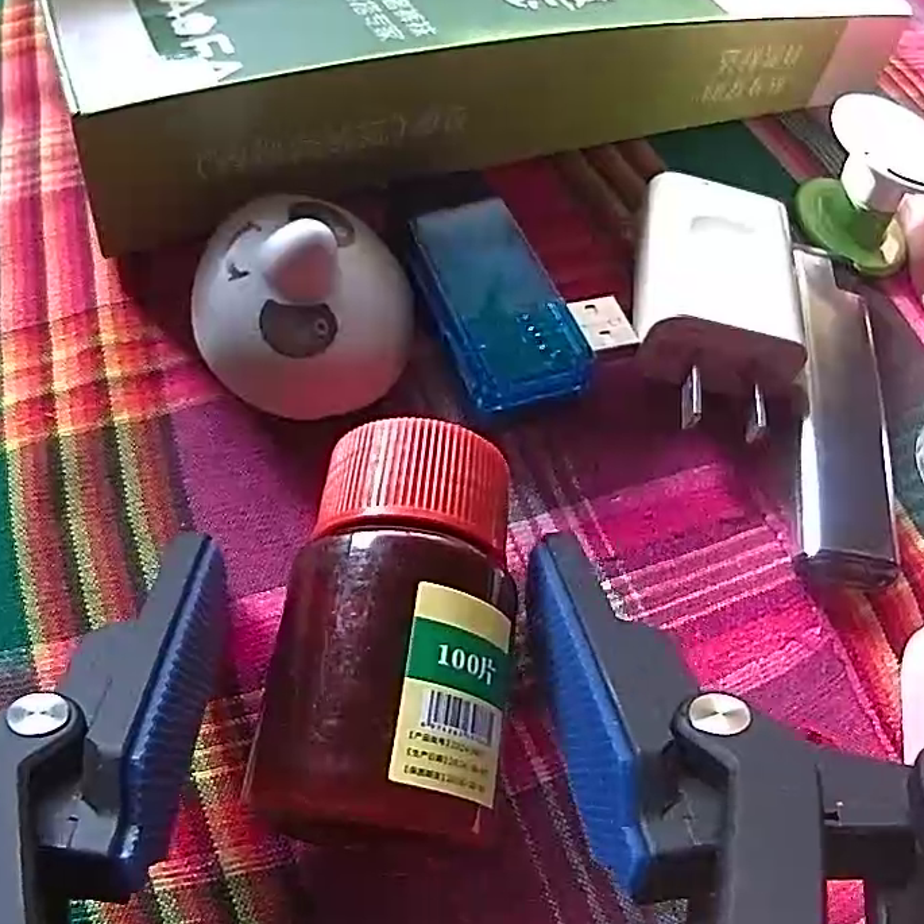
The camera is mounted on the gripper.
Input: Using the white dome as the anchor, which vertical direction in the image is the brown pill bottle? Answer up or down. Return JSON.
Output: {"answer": "down"}
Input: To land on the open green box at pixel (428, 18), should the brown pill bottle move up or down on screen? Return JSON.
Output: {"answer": "up"}
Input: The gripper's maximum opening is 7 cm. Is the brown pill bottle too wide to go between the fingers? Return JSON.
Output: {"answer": false}
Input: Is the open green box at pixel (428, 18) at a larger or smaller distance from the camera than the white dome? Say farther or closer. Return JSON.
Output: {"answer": "farther"}
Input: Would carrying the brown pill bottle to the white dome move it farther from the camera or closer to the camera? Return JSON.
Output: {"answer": "farther"}
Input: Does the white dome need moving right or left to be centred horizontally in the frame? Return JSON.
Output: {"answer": "right"}
